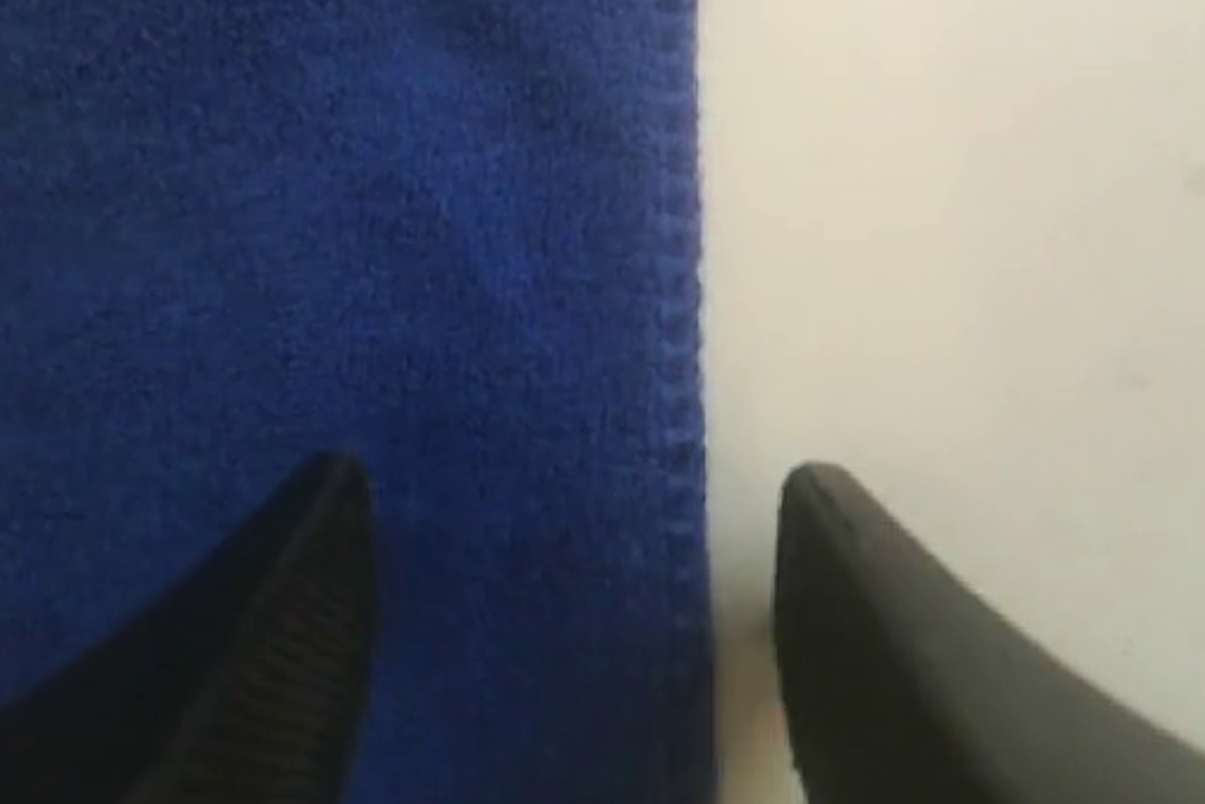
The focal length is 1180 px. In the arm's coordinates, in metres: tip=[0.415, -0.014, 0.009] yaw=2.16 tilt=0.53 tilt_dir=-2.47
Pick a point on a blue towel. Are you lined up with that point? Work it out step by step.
Blue towel: pixel (254, 41)
Where the gripper would land: (568, 545)
Error right in the image ≈ -0.038 m
Error up in the image ≈ 0.057 m
Image right, in the arm's axes = (cos(yaw), sin(yaw)) = (cos(2.16), sin(2.16)) = (-0.556, 0.831)
Image up, in the arm's axes = (-sin(yaw), cos(yaw)) = (-0.831, -0.556)
Move = error right × image right + error up × image up = -0.038 × (-0.556, 0.831) + 0.057 × (-0.831, -0.556) = (-0.026, -0.063) m
Target = tip + move = (0.415, -0.014) + (-0.026, -0.063) = (0.389, -0.077) m
Distance to move = √((-0.026)² + (-0.063)²) = 0.068 m
Lined up (within 0.02 m)? 0.068 ≥ 0.02, so no
